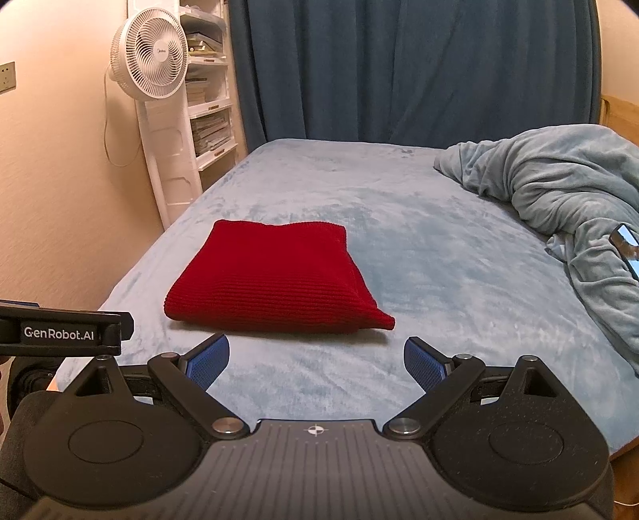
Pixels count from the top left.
camera depth of the spot at pixel [101, 363]: 0.074 m.
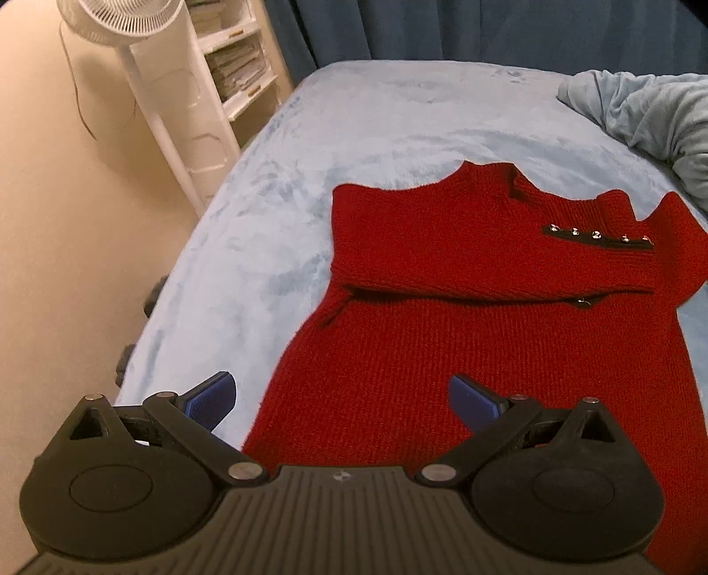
camera depth of the spot at pixel [94, 125]: 0.595 m.
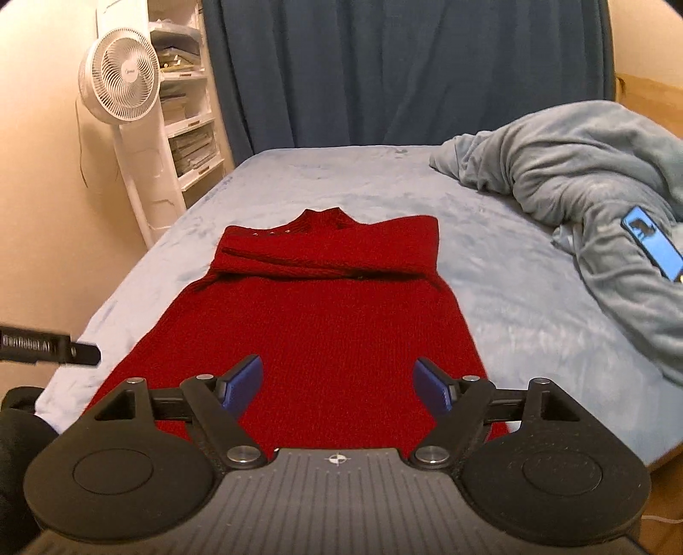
camera depth of the spot at pixel [305, 345]: 0.434 m.
